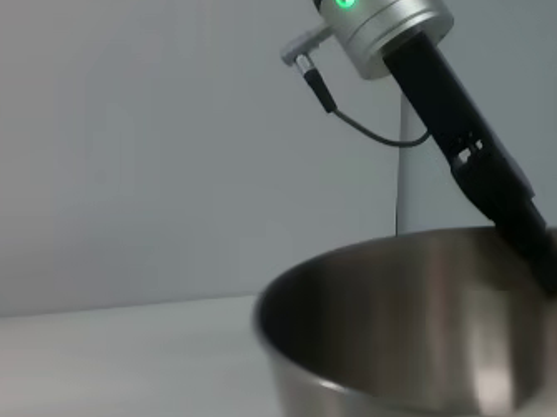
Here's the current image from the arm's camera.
Q: Along the viewing direction, how far away is the bowl at [556, 407] in centimetres?
A: 49.5 cm
Q: What's the distance to the surface at [481, 256] from the camera position in centimetres?
A: 51.2 cm
Q: How far back from the lens is the surface at [406, 198] in centimetres?
A: 99.9 cm
Q: Checking: how far is the surface at [137, 32] from my camera right now in centimetres?
A: 85.3 cm
Q: Range to the surface at [44, 77] in centimetres?
A: 82.6 cm
Q: Guess how far the surface at [27, 311] is from the lens. Use centimetres.
A: 85.0 cm
